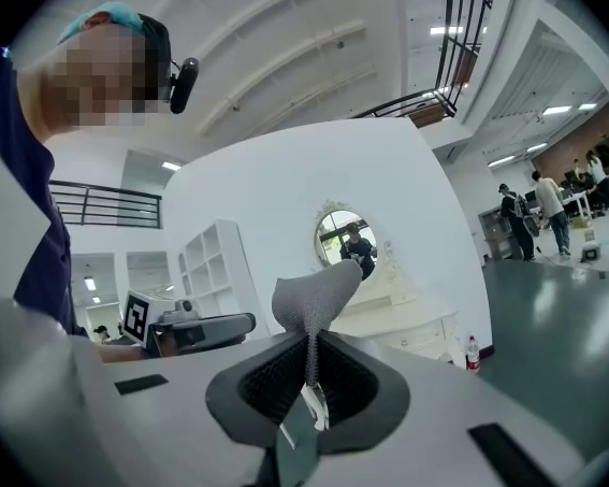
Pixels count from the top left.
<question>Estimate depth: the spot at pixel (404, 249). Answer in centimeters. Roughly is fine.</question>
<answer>roughly 96 centimeters</answer>
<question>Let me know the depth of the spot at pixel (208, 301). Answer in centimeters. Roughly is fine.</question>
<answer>roughly 161 centimeters</answer>
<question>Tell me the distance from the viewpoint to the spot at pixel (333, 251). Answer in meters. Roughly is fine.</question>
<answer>roughly 1.20 meters</answer>
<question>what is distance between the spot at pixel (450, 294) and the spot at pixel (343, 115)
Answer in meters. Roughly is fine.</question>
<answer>roughly 4.61 meters</answer>
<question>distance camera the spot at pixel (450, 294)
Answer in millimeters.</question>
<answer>roughly 815 millimeters</answer>
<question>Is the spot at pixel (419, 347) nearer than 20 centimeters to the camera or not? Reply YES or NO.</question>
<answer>NO</answer>
